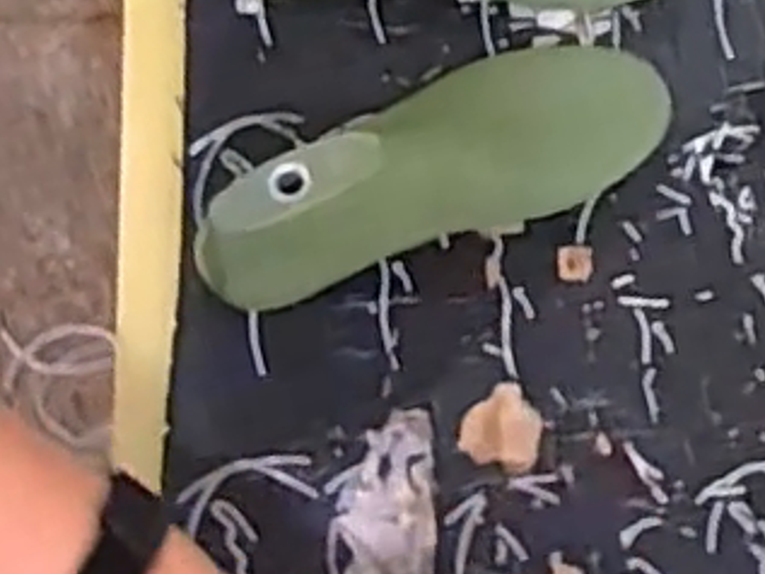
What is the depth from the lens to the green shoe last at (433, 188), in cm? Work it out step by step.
Edge pixels: (195, 259), (665, 83)
True size parallel to the image plane ≈ 22.3 cm
Apparent size = √((665 − 195)² + (259 − 83)²) = 502 px
Focal length ≈ 1380 px
Depth = focal length × true size ÷ apparent size = 1380 × 22.3 ÷ 502 = 61.3 cm
